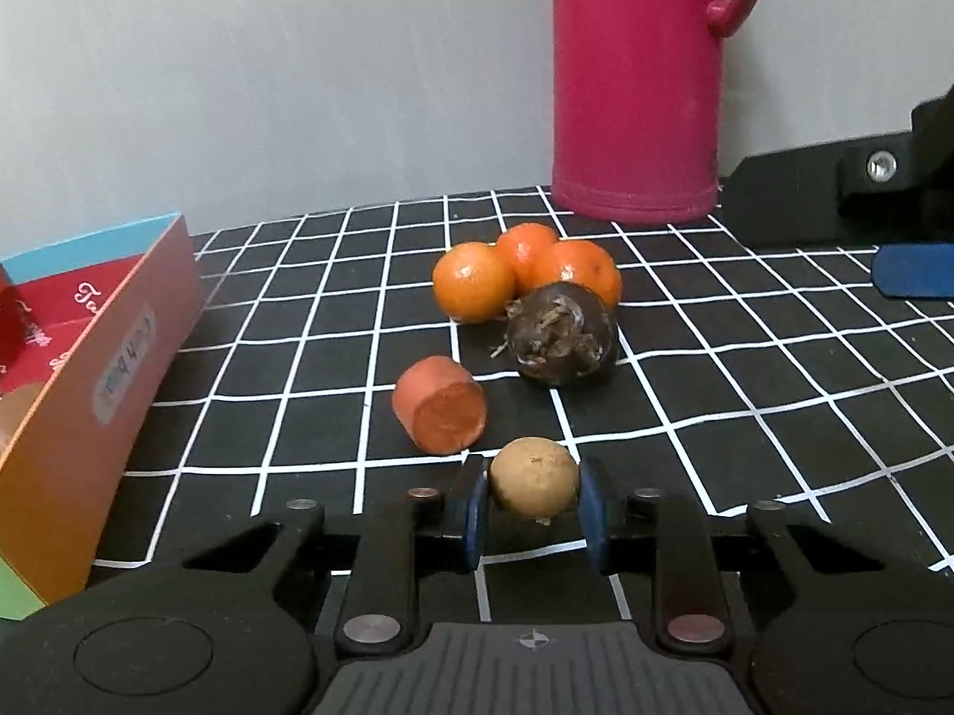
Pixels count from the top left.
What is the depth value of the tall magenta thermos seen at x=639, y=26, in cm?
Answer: about 31 centimeters
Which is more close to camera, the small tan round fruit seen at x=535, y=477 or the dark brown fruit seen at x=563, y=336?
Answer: the small tan round fruit
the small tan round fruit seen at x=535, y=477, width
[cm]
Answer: about 2 centimeters
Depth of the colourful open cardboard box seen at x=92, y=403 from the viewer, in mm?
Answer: about 162 millimeters
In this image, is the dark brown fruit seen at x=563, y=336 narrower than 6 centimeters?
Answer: yes
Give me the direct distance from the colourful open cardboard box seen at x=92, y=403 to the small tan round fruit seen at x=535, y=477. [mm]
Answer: about 174 millimeters
